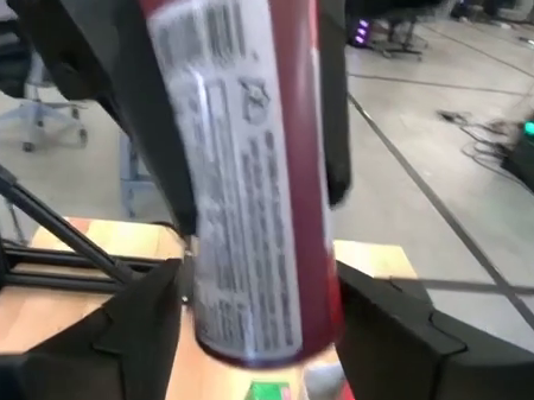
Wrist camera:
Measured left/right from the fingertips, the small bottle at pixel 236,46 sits 0.8 cm to the left.
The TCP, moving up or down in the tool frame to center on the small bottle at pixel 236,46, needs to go 5.9 cm up.
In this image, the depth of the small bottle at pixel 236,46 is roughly 6.3 cm.
